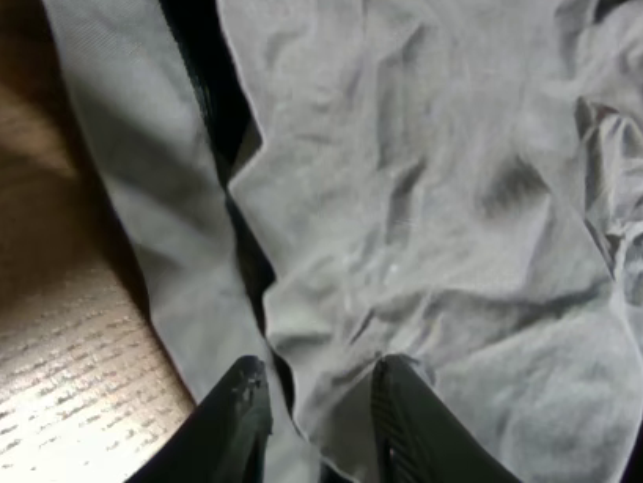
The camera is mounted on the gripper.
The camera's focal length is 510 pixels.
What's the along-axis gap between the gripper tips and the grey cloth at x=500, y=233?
11.7 centimeters
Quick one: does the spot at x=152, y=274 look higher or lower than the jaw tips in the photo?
higher
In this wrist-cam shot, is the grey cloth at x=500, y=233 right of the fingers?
yes
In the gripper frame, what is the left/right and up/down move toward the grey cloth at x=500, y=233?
7.6 centimeters to the right, then 3.5 centimeters down
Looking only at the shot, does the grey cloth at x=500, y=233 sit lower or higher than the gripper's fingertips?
higher
